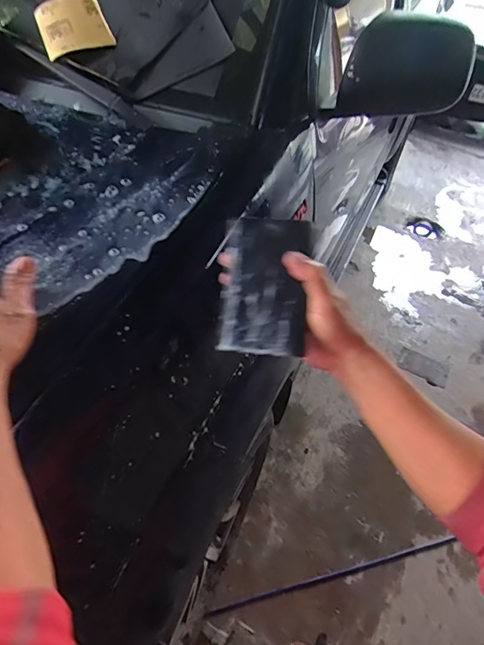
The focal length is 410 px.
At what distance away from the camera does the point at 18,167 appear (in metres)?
0.574

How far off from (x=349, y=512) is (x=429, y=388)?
85.7 centimetres

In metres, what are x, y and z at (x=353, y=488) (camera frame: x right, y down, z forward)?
(0.449, 0.670, 1.663)

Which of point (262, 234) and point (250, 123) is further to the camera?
point (250, 123)

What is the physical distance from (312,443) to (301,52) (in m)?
1.444

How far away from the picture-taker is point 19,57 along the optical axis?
30.08 inches

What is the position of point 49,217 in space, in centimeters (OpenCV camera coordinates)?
(-24.7, -13.5, 52.7)

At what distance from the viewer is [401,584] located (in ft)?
4.674

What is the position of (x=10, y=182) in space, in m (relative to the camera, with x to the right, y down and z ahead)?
(-0.314, -0.189, 0.557)

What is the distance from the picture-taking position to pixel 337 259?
2.356m

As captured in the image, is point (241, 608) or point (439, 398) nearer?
point (241, 608)

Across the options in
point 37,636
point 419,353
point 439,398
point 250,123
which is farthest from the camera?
point 419,353

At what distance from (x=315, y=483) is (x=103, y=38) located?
1.579 m

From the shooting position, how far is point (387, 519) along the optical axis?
1.583 m

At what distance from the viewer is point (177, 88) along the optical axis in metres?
0.748

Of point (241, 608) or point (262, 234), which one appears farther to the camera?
point (241, 608)

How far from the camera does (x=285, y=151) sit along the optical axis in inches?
28.93

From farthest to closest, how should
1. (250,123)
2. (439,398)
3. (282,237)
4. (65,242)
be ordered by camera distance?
1. (439,398)
2. (250,123)
3. (65,242)
4. (282,237)

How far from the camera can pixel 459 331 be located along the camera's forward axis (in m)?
2.553

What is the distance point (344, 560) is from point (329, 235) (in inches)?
66.92

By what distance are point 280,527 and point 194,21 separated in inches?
60.18

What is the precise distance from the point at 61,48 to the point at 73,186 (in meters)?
0.375

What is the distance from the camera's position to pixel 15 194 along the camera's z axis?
1.801 ft
